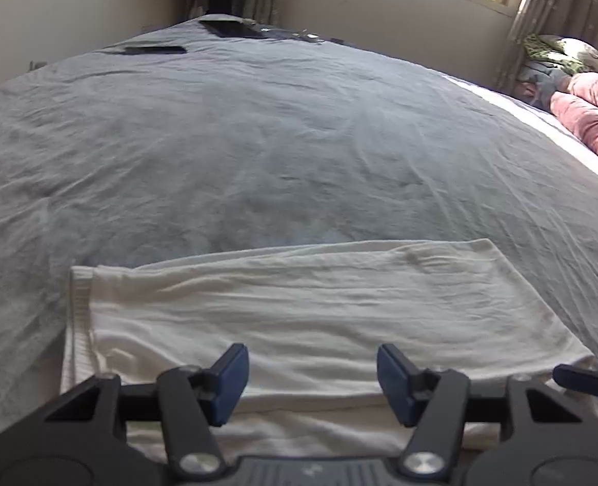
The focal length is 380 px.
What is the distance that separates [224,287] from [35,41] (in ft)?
5.196

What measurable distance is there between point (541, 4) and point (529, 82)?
590 millimetres

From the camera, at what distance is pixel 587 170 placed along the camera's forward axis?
2.436ft

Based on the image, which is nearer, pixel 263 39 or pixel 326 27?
pixel 263 39

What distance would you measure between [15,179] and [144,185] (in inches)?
5.86

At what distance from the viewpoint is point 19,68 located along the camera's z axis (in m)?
1.091

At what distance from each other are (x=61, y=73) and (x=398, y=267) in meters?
0.721

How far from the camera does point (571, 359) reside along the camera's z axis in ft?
0.764

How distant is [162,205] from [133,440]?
0.682ft

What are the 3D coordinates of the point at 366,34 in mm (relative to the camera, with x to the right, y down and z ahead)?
(406, -1302, 2112)

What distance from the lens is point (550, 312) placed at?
27.6cm

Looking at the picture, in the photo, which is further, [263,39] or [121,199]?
[263,39]

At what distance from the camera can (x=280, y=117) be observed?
0.529 m

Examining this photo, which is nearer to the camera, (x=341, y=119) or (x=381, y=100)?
(x=341, y=119)

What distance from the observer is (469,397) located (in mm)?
84

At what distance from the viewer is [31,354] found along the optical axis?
0.592 feet

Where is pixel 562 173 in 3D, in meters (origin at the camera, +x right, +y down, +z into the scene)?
(0.543, -0.152, 0.652)

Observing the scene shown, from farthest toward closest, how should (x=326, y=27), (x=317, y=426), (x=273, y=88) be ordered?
(x=326, y=27)
(x=273, y=88)
(x=317, y=426)

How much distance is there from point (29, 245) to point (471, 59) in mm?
2484

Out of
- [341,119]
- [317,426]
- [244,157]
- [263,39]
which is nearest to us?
[317,426]

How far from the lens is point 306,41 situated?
1.245 m

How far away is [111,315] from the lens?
0.199m

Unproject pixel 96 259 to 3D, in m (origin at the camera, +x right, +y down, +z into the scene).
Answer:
(-0.146, 0.010, 0.249)
